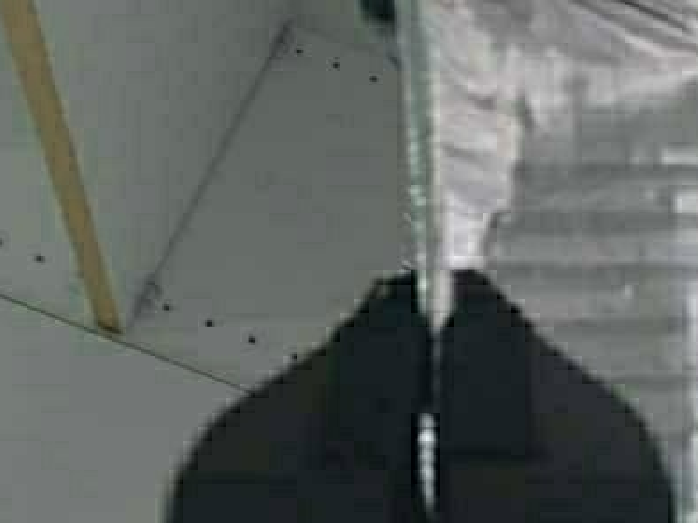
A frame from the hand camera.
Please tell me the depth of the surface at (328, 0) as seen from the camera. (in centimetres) 88.9 cm
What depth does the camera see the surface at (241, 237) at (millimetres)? 793 mm
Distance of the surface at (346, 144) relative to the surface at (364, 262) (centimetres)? 9.7 cm
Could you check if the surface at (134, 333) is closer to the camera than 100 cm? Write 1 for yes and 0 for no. 1
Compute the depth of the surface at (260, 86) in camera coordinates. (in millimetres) 853 mm
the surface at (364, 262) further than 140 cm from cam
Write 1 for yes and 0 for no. 0
